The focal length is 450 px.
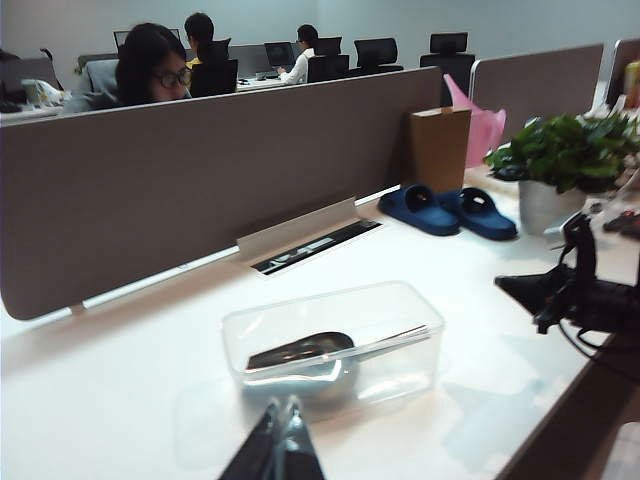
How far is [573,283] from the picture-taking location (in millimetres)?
527

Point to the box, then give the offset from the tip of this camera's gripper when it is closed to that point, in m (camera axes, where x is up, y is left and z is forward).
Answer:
(400, 298), offset (-0.002, -0.131, 0.473)

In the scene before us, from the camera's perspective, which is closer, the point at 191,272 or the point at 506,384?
the point at 506,384

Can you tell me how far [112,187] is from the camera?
30.58 inches

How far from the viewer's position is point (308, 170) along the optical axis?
1.077 m

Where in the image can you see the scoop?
[301, 352]

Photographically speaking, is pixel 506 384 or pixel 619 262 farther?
pixel 619 262

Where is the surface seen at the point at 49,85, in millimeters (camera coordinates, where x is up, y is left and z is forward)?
(1191, 2111, 3452)

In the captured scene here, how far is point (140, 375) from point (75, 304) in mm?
240

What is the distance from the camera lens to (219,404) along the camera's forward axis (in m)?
0.608

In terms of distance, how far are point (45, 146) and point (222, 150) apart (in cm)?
30.6

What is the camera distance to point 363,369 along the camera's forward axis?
1.957 ft

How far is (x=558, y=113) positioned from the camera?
194.1cm

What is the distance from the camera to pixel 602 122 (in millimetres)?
932

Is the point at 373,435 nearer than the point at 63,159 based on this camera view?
Yes

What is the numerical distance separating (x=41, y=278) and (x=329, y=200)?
0.655 metres

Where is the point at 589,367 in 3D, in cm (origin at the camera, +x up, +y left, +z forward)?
(-17.9, -37.5, 64.9)

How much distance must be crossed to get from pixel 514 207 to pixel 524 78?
2.379 feet

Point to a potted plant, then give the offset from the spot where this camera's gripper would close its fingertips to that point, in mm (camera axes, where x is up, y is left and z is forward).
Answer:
[565,161], offset (246, -497, 694)

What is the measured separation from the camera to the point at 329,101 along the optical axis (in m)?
1.048
